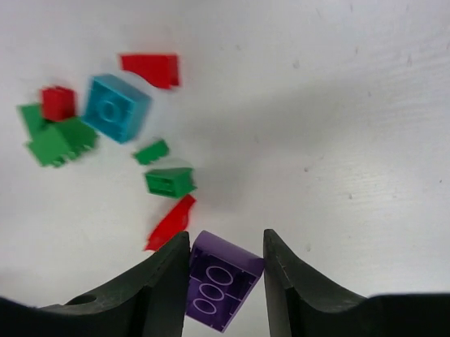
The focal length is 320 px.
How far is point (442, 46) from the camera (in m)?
0.163
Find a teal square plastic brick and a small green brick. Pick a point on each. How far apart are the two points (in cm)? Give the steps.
Teal square plastic brick: pixel (117, 107), depth ≈ 19.9 cm
Small green brick: pixel (169, 183), depth ≈ 21.9 cm
Difference in the image plane ≈ 5.4 cm
Depth difference = 21.9 - 19.9 = 2.0 cm
Straight-line distance = √(difference in the image plane² + depth difference²) = √(5.4² + 2.0²) = 5.8 cm
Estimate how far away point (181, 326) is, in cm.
11.9
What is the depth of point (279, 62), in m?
0.185
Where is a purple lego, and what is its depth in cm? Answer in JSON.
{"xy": [225, 270], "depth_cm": 14.4}
